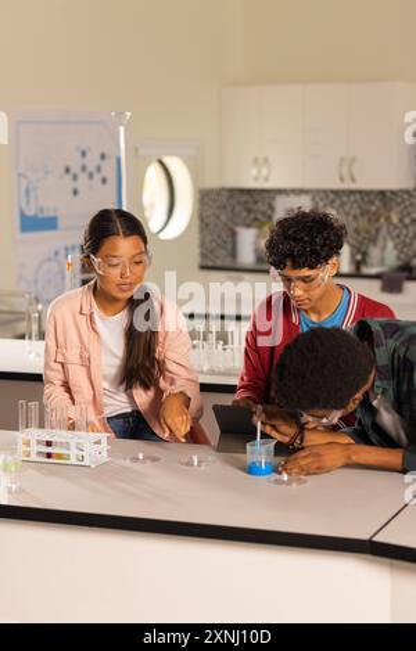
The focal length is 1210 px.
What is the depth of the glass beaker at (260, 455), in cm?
323.2
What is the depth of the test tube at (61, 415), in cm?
350.6
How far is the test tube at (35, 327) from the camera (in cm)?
533.2
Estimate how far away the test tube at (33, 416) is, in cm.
347.1
